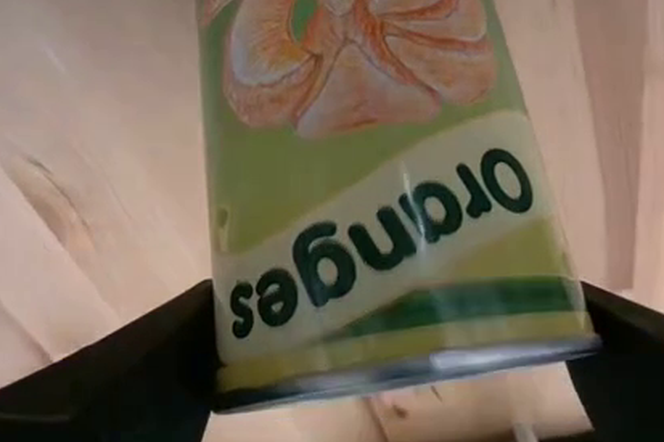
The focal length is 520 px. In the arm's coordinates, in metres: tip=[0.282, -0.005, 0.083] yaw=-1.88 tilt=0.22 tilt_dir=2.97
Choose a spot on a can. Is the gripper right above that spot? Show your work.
Can: pixel (393, 275)
Going straight down, the gripper lands at: (371, 117)
Gap right in the picture ~ -0.005 m (measured parallel to the ground, though from here the point appears right of the landing spot)
Gap up in the picture ~ 0.027 m (measured parallel to the ground, though from here the point appears below the landing spot)
Picture right, in the arm's axes = (cos(yaw), sin(yaw)) = (cos(-1.88), sin(-1.88)) = (-0.304, -0.953)
Picture up, in the arm's axes = (-sin(yaw), cos(yaw)) = (0.953, -0.304)
Move = gap right * picture right + gap up * picture up = -0.005 * (-0.304, -0.953) + 0.027 * (0.953, -0.304) = (0.027, -0.003) m
New position = tip + move = (0.282, -0.005) + (0.027, -0.003) = (0.309, -0.008) m
Distance to move = sqrt(0.027**2 + (-0.003)**2) = 0.027 m
Lined up (within 0.02 m)? 0.027 >= 0.02, so no
